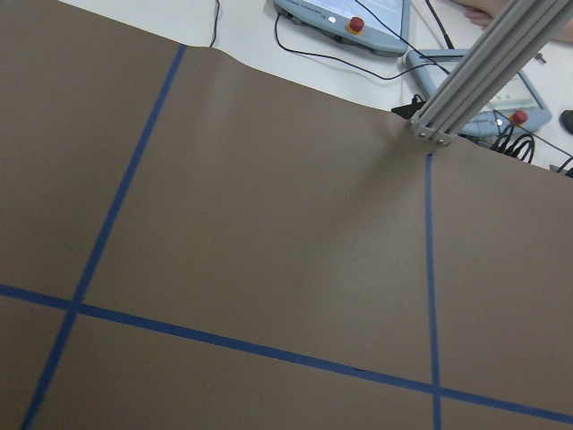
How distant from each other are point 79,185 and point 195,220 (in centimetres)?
13.5

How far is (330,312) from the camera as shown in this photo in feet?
1.587

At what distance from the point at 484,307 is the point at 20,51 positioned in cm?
68.5

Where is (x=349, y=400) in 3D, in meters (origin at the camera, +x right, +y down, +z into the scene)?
(0.067, 0.196, 0.444)

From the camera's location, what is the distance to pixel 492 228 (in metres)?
0.612

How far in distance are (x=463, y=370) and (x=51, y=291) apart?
0.465 m

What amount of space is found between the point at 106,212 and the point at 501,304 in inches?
20.12

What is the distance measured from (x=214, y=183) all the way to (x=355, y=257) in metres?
0.201

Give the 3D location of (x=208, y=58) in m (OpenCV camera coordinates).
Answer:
(-0.114, -0.229, 0.601)

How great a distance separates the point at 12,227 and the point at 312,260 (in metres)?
0.328

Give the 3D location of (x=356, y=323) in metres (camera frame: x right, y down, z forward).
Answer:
(0.081, 0.124, 0.486)

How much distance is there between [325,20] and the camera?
0.841 metres

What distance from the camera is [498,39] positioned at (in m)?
0.490

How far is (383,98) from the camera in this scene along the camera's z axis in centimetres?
83.1

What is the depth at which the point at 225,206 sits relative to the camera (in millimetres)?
508

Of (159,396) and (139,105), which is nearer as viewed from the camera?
(159,396)

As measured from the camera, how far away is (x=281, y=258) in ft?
1.634

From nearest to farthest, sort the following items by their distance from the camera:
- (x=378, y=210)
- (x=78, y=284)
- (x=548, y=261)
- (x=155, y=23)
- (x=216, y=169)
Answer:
(x=78, y=284) < (x=216, y=169) < (x=378, y=210) < (x=548, y=261) < (x=155, y=23)

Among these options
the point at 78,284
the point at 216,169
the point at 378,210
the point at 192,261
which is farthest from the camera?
the point at 378,210

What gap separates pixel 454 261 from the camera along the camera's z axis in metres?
0.566

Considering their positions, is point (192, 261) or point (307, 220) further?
point (307, 220)

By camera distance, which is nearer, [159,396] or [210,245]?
[159,396]

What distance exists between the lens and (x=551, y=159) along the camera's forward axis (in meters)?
0.881
